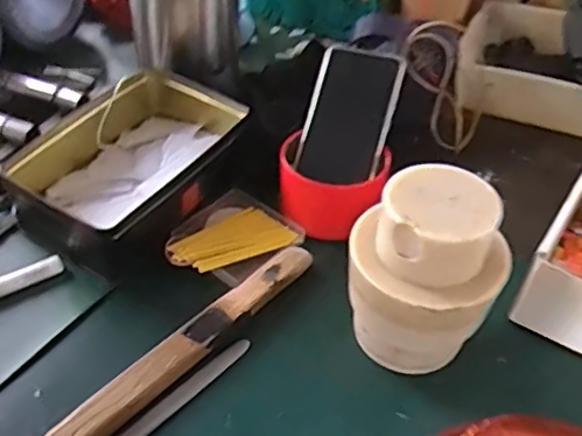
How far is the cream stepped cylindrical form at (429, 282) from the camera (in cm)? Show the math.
Endpoints: (429, 163), (429, 373)
True size ≈ 15.9 cm
Size in pixels = 373 - 163 = 210 px
Focal length ≈ 650 px
Depth = focal length * true size / size in pixels = 650 * 15.9 / 210 = 49.2 cm
